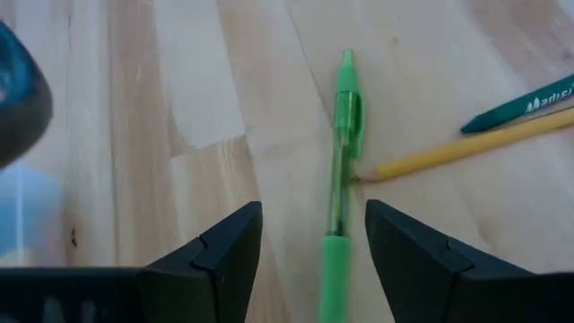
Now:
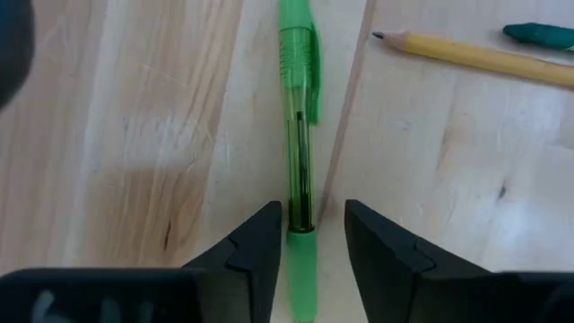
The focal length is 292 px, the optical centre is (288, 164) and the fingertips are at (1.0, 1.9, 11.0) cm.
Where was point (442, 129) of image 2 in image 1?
[474, 225]
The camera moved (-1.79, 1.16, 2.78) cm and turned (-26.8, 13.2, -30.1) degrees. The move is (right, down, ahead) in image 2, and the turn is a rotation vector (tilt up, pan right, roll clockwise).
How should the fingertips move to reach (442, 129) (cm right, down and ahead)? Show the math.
Match in image 1: (474, 225)
Lens distortion: small
Without the rotation = (474, 225) rotated by (26.8, -13.2, 30.1) degrees = (372, 151)
Shift in x = 372 - 442 = -70 px
Pixels from centre = 372 - 288 = 84 px
Depth = (focal length * move right - pixels from centre * move ahead) / shift = (292 * (-1.79) - 84 * 2.78) / (-70) = (-522.68 - 233.52) / (-70) = -756.2 / (-70) = 10.8 cm
Right of the camera = (x - centre x) * depth / focal length = (442 - 288) * 10.8 / 292 = 5.7 cm
Down from the camera = (y - centre y) * depth / focal length = (129 - 164) * 10.8 / 292 = -1.3 cm
Offset = (right, down, depth) - fingertips = (5.7, -1.3, 10.8) - (1.0, 1.9, 11.0) = (4.7, -3.2, -0.2) cm
Between the fingers? no
